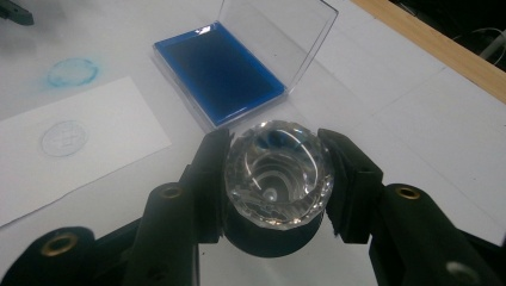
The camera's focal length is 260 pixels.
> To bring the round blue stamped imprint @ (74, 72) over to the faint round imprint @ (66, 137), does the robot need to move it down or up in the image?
down
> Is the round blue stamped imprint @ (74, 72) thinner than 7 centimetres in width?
Yes.
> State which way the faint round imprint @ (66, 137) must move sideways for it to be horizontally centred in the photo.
right
